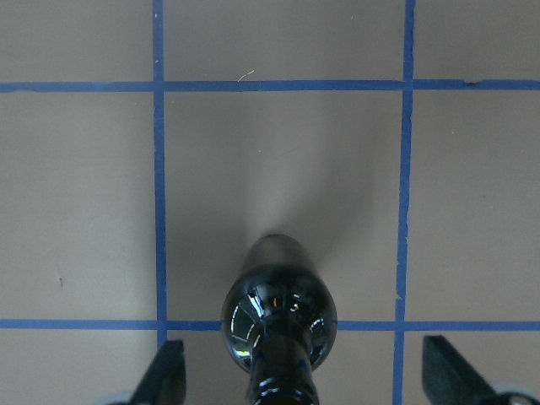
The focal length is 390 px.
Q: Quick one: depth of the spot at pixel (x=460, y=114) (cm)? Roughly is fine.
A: 38
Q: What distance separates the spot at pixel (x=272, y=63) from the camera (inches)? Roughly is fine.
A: 15
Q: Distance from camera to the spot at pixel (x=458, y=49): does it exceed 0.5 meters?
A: No
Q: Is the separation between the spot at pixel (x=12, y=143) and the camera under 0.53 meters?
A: Yes
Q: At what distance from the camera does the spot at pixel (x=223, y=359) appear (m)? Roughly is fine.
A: 0.40
